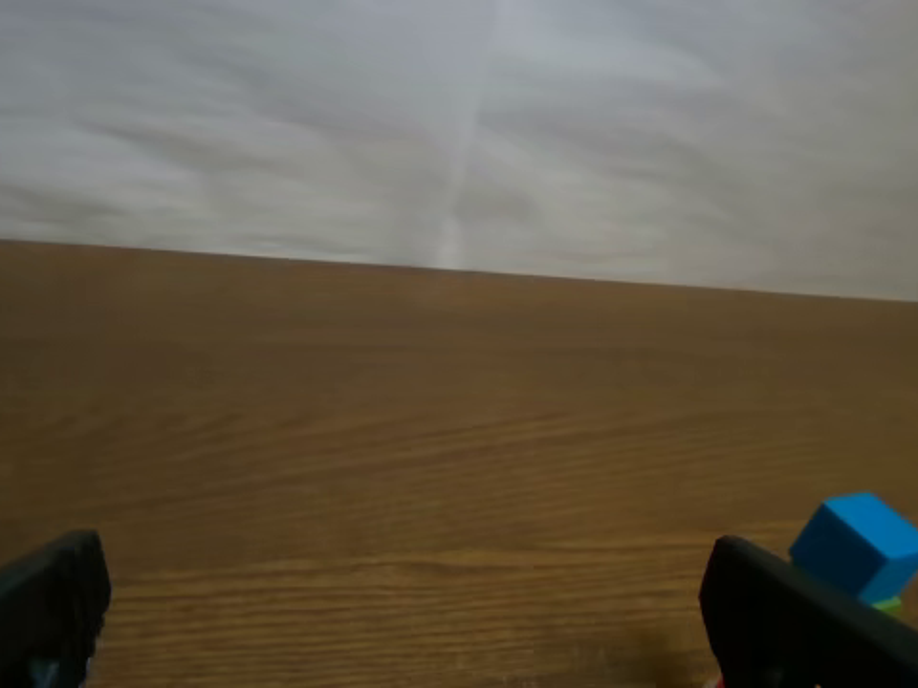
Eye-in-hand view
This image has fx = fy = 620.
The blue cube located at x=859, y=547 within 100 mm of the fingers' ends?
No.

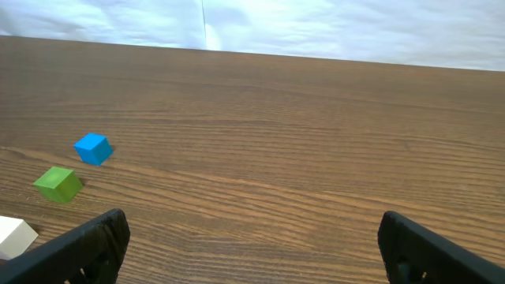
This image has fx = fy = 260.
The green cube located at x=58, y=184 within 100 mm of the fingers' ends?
No.

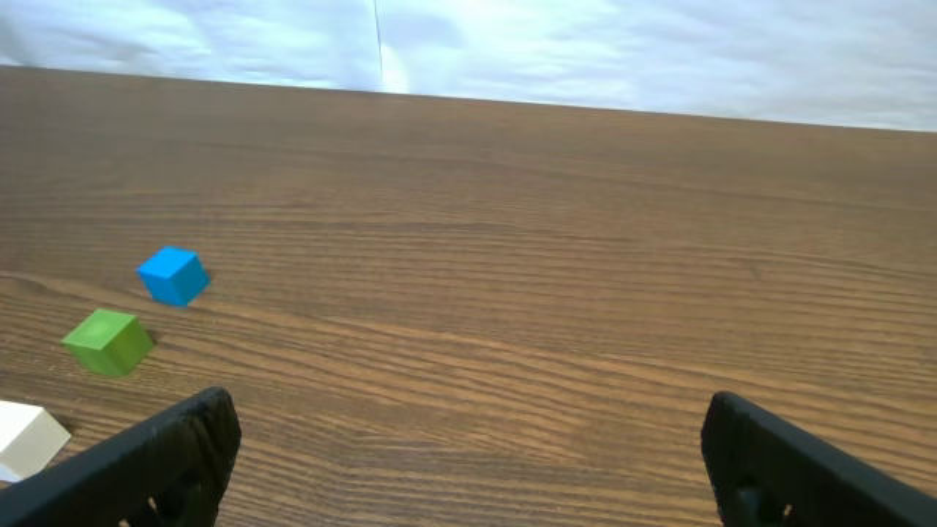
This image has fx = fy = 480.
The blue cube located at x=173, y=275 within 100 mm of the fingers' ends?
No.

